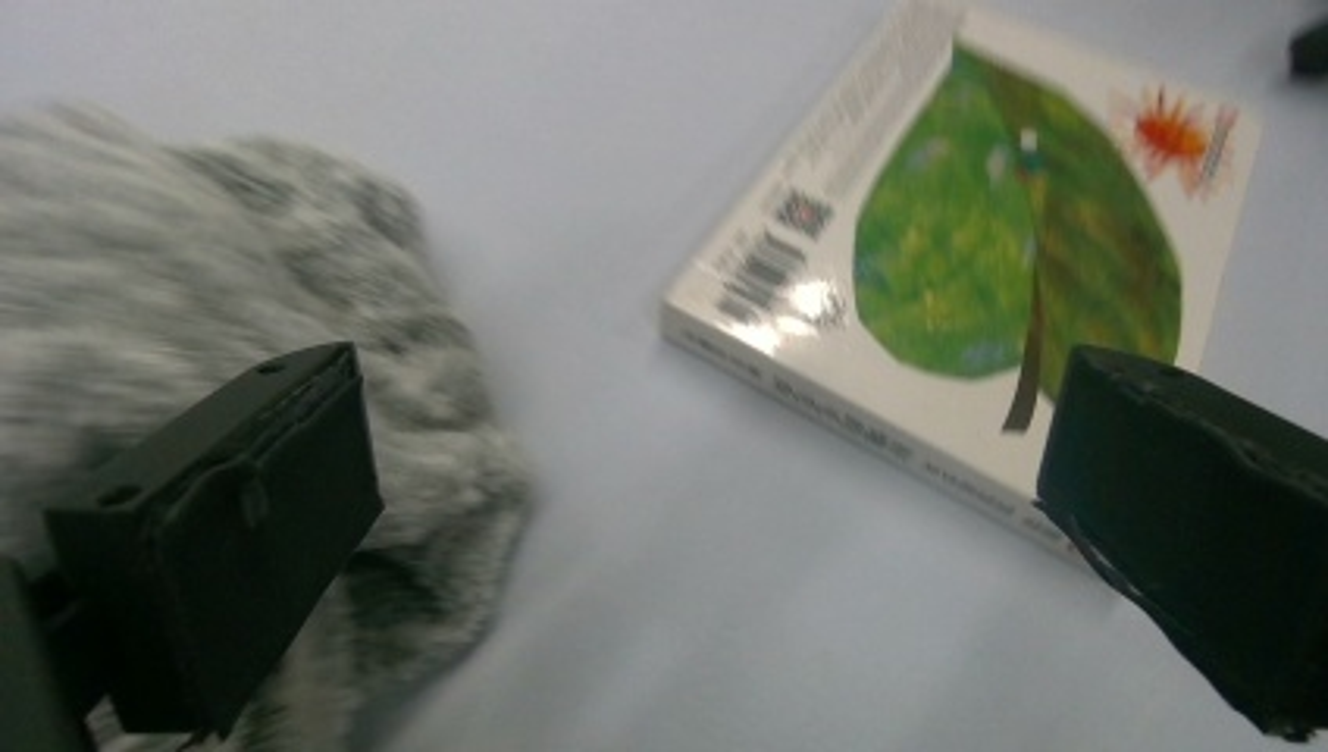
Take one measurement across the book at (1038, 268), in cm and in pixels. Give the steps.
Physical size ~ 12.9 cm
Opposite edges: (793, 134), (1197, 356)
Size in the image = sqrt((1197 - 793)**2 + (356 - 134)**2) = 461 px
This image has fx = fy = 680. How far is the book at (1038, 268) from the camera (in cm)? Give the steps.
Depth = focal length * physical size / size in the image = 680 * 12.9 / 461 = 19.0 cm
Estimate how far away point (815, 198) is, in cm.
20.2
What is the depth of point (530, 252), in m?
0.209
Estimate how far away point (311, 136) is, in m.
0.229
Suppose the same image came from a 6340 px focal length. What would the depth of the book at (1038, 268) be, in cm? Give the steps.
Depth = focal length * physical size / size in the image = 6340 * 12.9 / 461 = 177.4 cm
